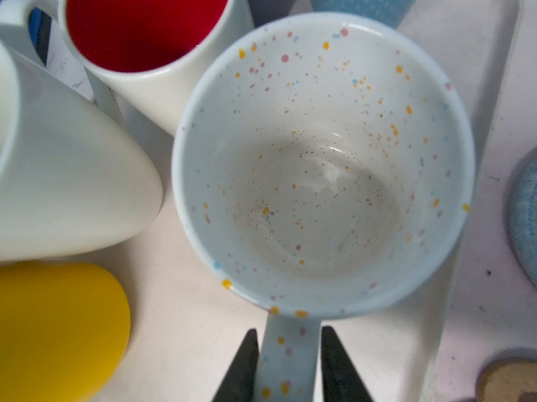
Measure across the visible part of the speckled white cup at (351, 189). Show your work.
Actual size ≈ 8.2 cm
Edge pixels: (197, 252), (472, 140)
Size in pixels = √((472 − 197)² + (252 − 140)²) = 297 px
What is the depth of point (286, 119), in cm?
12.2
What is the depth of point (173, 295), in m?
0.165
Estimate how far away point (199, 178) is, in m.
0.085
